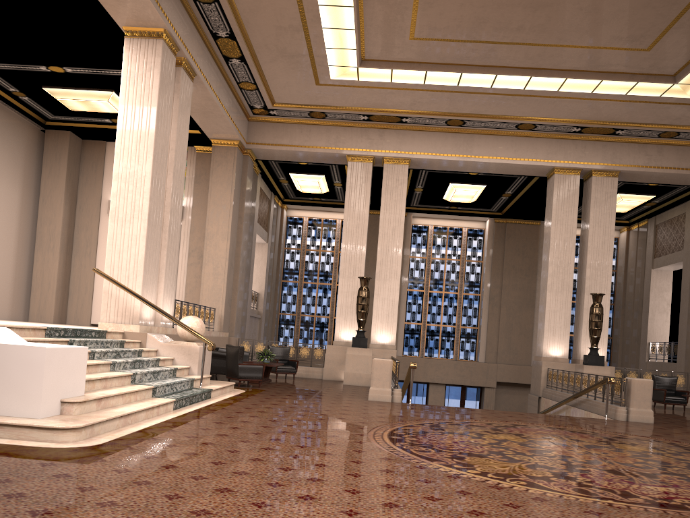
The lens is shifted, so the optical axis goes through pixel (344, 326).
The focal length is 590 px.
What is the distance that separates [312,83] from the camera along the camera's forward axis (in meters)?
14.5

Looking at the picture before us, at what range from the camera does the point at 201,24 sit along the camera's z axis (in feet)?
39.3

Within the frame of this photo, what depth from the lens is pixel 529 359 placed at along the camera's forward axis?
23010 millimetres

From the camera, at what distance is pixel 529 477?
5.30m

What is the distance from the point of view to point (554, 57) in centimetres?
1263

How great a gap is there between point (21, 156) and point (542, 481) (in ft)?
52.8

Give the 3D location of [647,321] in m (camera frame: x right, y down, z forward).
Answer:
(10.70, -0.21, 20.97)

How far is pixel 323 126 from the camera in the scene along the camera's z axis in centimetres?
1672

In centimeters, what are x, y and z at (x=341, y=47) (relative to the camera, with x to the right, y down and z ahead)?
(-8, -594, 1263)

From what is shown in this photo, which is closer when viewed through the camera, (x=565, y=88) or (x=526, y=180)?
(x=565, y=88)

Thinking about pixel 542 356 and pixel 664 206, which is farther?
pixel 664 206

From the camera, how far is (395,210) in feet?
54.8

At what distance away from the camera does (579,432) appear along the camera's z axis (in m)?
8.92

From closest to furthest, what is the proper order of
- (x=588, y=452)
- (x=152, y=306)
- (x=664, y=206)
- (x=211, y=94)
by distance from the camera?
(x=588, y=452)
(x=152, y=306)
(x=211, y=94)
(x=664, y=206)

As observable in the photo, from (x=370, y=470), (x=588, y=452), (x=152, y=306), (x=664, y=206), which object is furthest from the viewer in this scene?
(x=664, y=206)

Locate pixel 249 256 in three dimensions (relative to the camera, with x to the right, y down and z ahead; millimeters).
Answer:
(-3010, -2226, 18739)

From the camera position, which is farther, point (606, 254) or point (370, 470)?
point (606, 254)

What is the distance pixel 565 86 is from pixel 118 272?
10.6 metres

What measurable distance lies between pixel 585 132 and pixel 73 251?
14.7m

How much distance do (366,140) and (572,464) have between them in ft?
41.2

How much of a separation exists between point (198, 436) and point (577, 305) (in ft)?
44.8

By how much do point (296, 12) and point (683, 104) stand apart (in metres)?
9.43

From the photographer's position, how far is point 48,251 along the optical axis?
16.5 m
